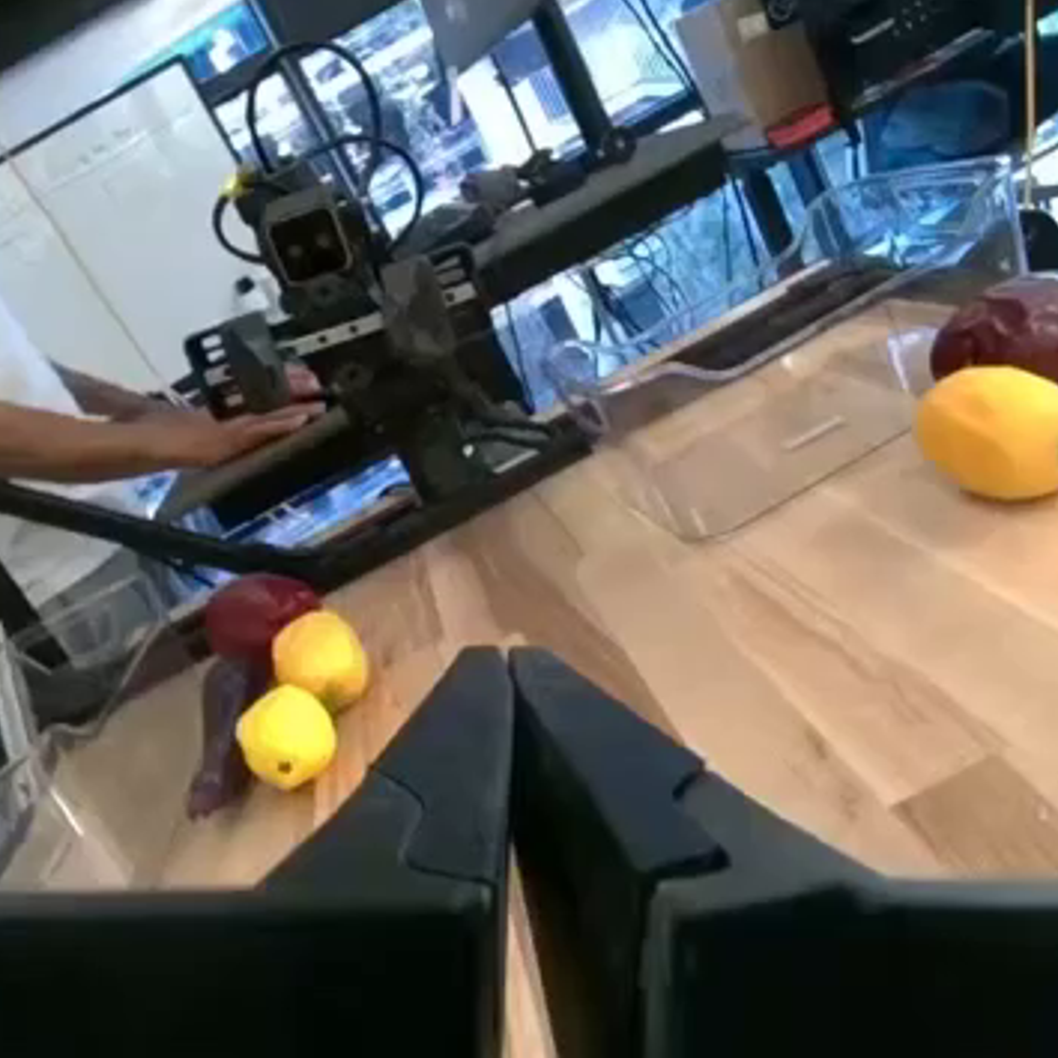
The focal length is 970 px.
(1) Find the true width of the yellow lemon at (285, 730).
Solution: Maybe 5.0 cm.
